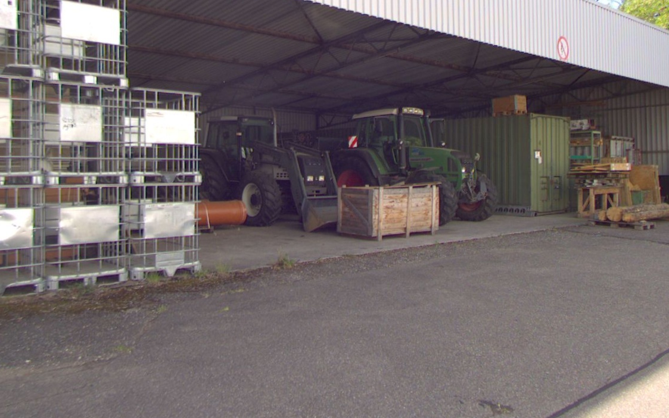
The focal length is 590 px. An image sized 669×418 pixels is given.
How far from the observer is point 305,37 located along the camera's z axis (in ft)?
54.1

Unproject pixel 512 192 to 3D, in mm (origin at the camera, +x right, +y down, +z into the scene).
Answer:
(5187, -505, 18028)

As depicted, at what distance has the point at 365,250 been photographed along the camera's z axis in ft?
31.9

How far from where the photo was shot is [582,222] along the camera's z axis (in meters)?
15.1

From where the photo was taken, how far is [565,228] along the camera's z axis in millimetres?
13975

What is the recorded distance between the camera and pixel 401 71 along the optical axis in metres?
22.4

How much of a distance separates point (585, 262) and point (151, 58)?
1337 cm

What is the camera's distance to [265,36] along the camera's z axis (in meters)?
16.3

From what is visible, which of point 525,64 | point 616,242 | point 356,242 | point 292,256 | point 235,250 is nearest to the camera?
point 292,256

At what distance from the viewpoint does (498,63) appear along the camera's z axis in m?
21.5

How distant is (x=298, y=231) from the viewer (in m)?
12.6

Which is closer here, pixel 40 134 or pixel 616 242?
pixel 40 134

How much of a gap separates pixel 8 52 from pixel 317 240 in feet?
19.9

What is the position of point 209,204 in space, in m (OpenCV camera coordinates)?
(-2.69, -0.09, 12.55)

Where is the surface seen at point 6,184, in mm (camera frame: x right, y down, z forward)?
(-4171, -280, 7153)

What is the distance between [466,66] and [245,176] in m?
11.4

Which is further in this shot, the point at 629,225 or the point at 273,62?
the point at 273,62

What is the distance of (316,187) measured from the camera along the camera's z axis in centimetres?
1389

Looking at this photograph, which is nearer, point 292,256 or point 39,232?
point 39,232

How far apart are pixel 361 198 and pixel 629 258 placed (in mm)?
4488

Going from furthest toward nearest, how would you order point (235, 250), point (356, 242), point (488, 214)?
point (488, 214)
point (356, 242)
point (235, 250)

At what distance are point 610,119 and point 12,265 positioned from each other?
82.6ft

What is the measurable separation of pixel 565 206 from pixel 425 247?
10.1 metres
